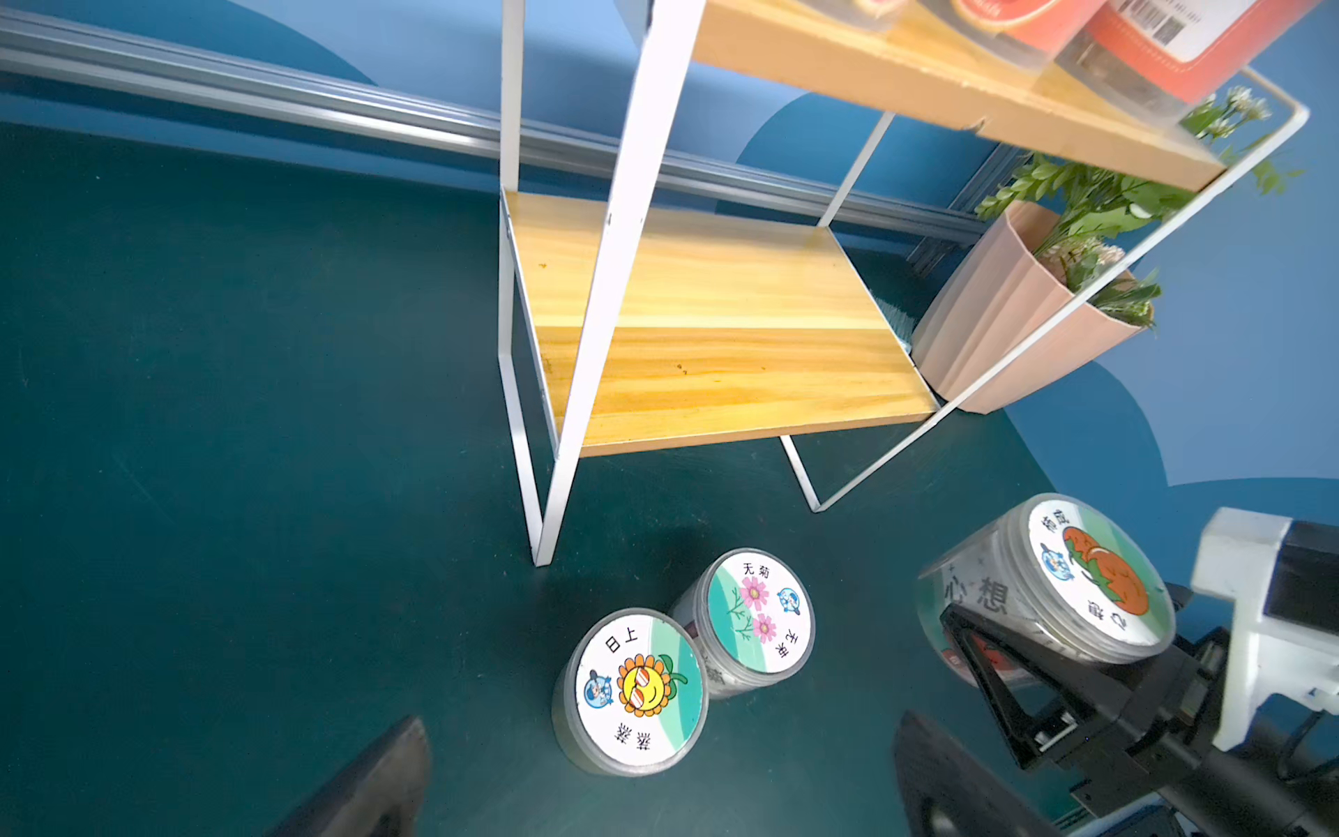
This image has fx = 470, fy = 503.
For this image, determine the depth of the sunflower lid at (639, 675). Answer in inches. 10.3
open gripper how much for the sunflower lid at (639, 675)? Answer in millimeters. 71
